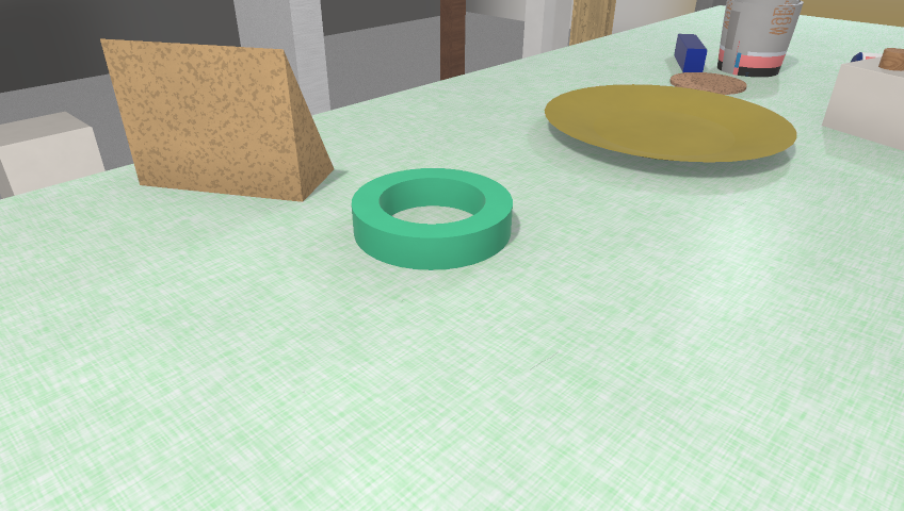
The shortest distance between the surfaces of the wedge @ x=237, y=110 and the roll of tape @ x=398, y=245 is 56 mm.
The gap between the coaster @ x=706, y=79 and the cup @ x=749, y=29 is 27 mm.
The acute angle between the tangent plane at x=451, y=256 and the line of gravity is 0°.
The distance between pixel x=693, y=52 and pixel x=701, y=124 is 235 mm.
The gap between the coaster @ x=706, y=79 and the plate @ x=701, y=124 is 58 mm.
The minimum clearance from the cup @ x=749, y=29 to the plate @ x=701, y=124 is 171 mm.
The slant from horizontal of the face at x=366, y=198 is 0°.
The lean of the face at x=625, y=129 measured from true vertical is 90°.
